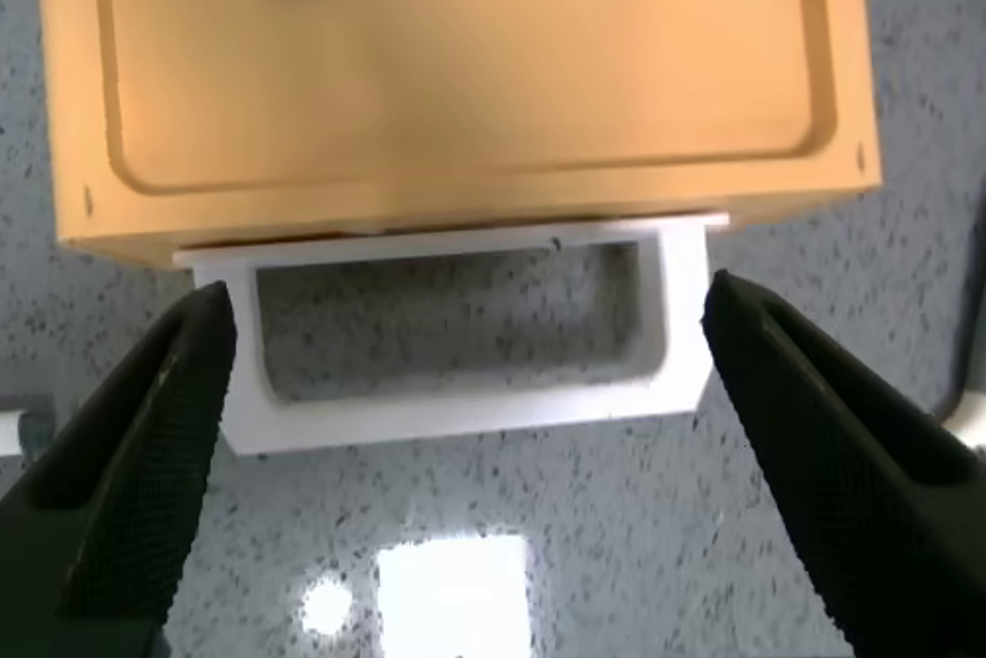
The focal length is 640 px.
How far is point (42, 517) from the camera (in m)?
0.071
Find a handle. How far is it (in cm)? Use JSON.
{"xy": [461, 398], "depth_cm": 17.9}
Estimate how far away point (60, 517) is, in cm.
7.1
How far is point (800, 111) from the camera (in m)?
0.154
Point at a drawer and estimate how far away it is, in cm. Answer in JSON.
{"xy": [461, 91], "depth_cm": 14.7}
